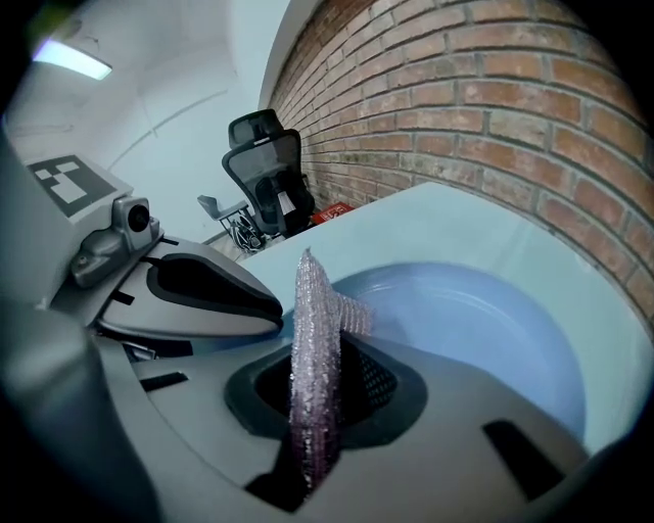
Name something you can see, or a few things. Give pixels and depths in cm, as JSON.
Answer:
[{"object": "scrubber", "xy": [308, 297], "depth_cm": 9.0}]

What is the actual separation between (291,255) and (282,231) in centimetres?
94.0

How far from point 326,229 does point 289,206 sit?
89.7 cm

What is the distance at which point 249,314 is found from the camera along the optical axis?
0.315 ft

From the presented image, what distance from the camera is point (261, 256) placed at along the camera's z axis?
0.245 m

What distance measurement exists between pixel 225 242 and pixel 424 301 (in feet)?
8.794

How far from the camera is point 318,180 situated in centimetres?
104.8

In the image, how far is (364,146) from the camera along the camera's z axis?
0.491 metres

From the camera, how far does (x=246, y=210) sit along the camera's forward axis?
1156 millimetres

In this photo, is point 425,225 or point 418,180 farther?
point 418,180

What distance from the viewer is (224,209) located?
2164mm

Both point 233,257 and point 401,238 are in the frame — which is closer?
point 401,238

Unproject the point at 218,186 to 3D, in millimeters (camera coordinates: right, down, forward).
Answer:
(-1720, -1129, 1970)

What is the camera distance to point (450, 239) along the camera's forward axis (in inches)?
7.05

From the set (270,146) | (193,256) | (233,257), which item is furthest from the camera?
(233,257)

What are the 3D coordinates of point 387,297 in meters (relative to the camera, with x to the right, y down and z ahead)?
(0.052, 0.034, 0.130)

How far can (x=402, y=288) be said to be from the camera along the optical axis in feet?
0.424

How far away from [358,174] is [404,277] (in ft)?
2.037
